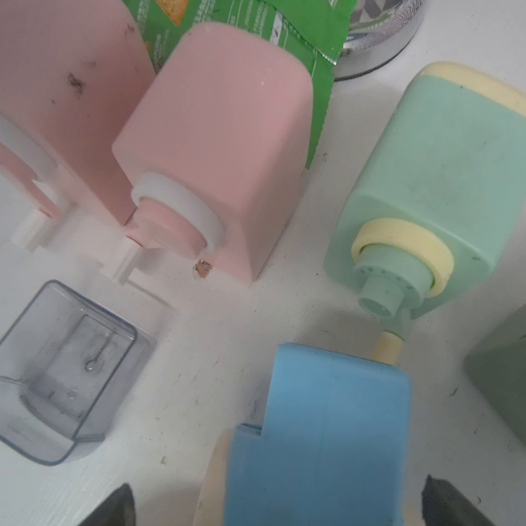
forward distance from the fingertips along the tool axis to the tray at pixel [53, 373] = 3 in
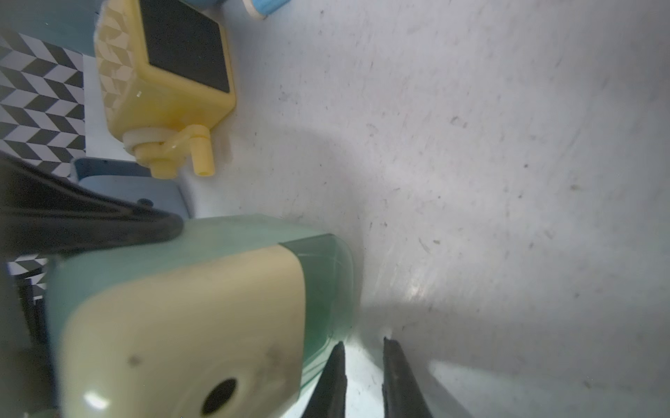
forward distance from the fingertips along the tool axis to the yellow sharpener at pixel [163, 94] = 3 in
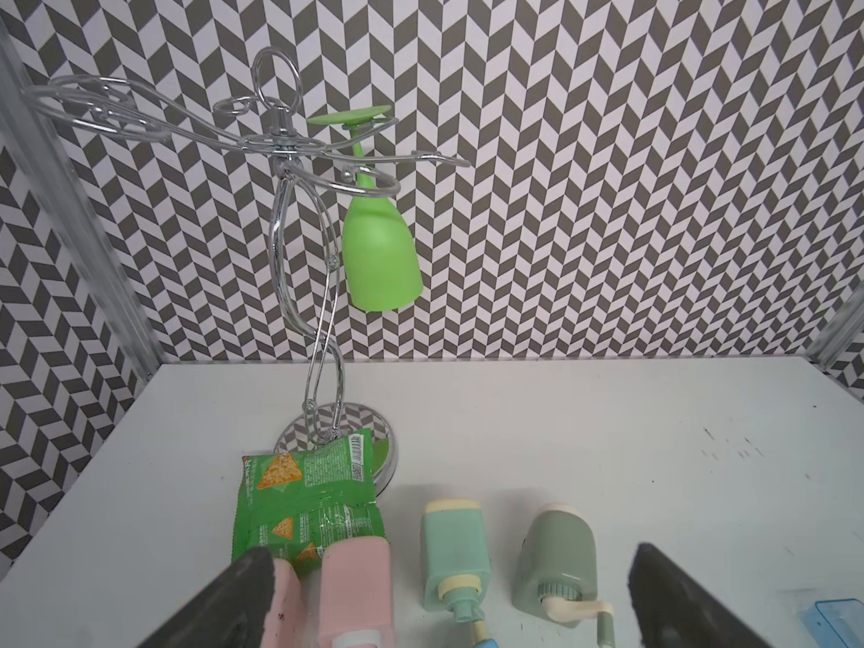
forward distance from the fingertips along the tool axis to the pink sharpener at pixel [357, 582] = 4 in
